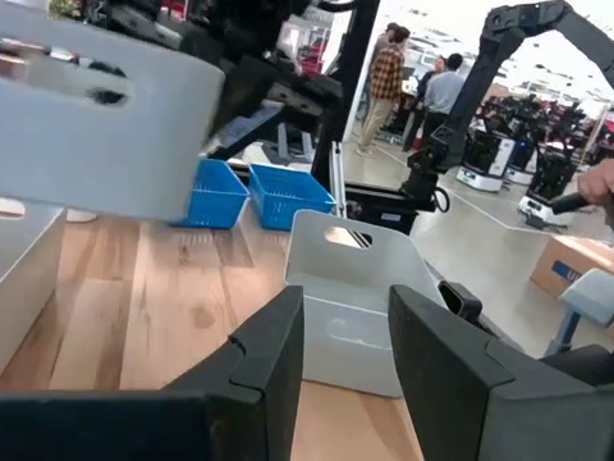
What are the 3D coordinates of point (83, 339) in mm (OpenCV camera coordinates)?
(-175, 86, 324)

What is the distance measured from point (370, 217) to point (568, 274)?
2735 millimetres

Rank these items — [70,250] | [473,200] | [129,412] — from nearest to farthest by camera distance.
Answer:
[129,412] → [70,250] → [473,200]

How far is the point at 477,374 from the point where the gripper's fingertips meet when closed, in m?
0.050

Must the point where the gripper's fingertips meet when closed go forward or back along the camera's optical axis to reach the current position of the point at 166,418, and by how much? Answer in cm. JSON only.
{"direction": "back", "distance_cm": 7.4}

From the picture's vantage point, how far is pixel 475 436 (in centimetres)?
6.2

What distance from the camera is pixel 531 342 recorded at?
7.485 feet

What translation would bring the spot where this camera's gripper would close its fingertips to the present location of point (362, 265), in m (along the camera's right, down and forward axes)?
(0.055, 0.023, 0.392)

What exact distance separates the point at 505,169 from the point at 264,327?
4.699 m

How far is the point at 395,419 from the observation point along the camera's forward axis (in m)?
0.323

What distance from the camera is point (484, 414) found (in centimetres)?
6.0

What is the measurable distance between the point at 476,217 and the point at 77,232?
439.6cm

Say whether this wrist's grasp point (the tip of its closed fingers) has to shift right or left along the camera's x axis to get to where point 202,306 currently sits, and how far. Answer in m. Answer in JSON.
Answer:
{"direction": "left", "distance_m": 0.113}

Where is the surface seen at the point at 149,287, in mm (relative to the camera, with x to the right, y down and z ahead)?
(-155, 56, 407)

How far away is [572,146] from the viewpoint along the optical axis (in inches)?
151.84

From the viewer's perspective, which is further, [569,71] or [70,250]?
[569,71]

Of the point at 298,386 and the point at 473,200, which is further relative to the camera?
the point at 473,200

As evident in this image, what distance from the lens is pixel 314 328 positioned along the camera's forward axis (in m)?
0.320

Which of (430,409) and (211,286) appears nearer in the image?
(430,409)

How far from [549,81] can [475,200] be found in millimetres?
1536

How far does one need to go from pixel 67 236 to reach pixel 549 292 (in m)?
3.312

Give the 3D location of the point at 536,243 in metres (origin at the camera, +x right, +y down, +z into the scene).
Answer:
(2.261, 0.133, 4.021)

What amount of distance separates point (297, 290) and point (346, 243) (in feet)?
1.313

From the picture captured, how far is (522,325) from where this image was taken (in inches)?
95.62

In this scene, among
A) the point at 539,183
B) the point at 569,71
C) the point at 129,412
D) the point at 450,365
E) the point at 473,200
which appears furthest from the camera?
the point at 473,200

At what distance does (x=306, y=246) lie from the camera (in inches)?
19.57

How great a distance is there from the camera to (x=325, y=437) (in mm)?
292
